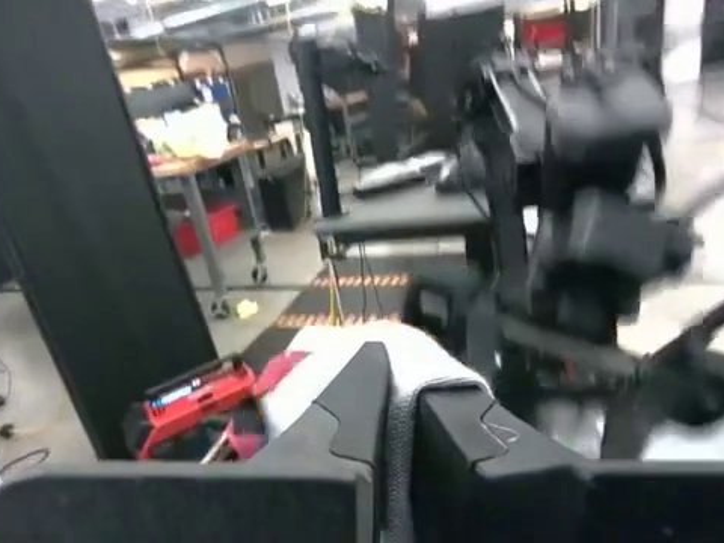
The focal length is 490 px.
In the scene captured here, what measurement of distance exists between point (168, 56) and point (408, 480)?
5.150m

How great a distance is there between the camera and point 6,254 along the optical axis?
1.390m

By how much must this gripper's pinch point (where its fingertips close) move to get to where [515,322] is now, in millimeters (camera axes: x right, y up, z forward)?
(86, -10, 188)

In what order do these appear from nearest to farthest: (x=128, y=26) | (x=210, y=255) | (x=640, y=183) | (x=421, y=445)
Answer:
(x=421, y=445), (x=640, y=183), (x=210, y=255), (x=128, y=26)

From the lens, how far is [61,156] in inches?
58.47

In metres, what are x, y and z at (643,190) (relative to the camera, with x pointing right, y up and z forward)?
(0.168, 0.048, 0.297)

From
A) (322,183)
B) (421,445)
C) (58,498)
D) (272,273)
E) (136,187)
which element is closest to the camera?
(58,498)

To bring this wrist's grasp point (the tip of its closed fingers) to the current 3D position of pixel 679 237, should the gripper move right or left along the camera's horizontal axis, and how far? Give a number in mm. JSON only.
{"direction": "right", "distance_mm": 152}

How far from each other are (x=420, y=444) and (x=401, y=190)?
1247 mm

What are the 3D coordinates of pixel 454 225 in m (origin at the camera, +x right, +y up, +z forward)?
(0.192, 0.095, 1.023)

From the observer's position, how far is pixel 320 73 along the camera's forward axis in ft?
3.540

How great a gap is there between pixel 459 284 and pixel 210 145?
315.6cm

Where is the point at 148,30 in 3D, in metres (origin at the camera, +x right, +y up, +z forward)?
(-1.943, 2.190, 4.366)

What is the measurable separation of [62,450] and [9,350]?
1.509 m

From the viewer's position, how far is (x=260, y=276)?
11.950 ft

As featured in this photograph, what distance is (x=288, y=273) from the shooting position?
365.6cm

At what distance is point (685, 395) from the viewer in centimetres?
26.1

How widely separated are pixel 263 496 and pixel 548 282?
0.279m

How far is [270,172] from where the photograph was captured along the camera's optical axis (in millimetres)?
4224

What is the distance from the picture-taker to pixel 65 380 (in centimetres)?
157.8

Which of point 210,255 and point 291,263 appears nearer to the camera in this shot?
point 210,255

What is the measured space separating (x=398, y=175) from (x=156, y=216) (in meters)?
0.965

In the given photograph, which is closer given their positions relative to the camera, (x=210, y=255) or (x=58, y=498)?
(x=58, y=498)

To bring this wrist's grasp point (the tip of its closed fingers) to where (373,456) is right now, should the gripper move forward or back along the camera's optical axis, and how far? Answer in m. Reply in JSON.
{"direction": "back", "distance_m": 0.049}

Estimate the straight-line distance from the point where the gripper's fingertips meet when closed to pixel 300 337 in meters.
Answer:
0.847

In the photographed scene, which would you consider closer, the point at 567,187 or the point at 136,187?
the point at 567,187

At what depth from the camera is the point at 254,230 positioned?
3595 millimetres
